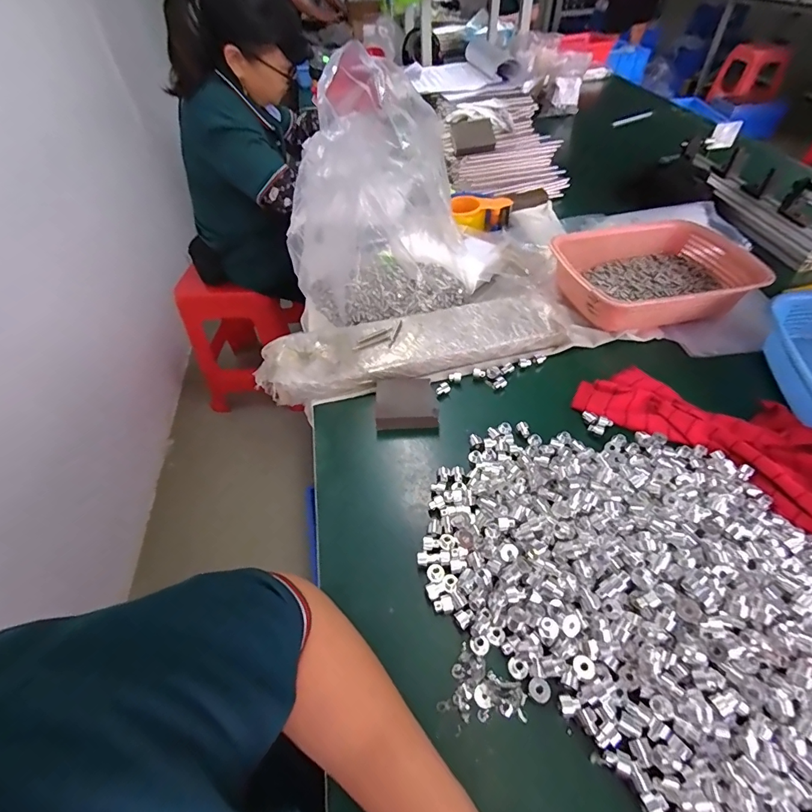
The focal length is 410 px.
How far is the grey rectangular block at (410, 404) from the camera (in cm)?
56.0
